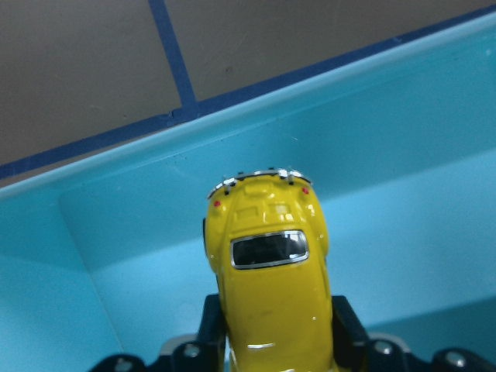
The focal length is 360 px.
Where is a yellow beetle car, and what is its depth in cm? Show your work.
Location: (266, 230)
Edge pixels: (216, 275), (326, 268)
Size in the image = sqrt((326 - 216)**2 + (275 - 268)**2) = 110 px
True size ~ 4.2 cm
Depth = focal length * true size / size in the image = 360 * 4.2 / 110 = 13.7 cm
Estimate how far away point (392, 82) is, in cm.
22.4
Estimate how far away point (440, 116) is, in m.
0.23
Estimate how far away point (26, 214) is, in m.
0.23
